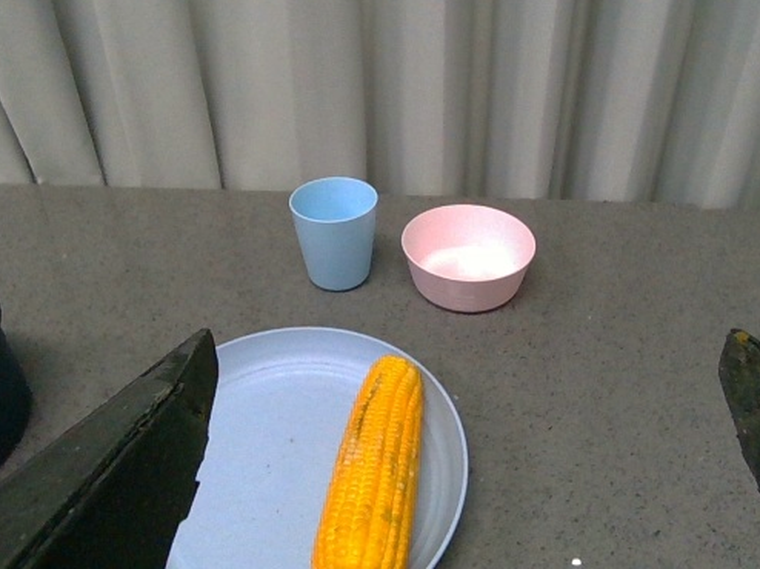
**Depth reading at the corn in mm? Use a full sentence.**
From the look of it, the corn is 343 mm from the camera.

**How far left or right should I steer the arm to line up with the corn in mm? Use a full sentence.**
The lateral offset of the corn from the gripper fingertips is 27 mm left.

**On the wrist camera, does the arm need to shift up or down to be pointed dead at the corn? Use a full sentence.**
For the fingers to point right at the corn, the wrist-cam view says move down.

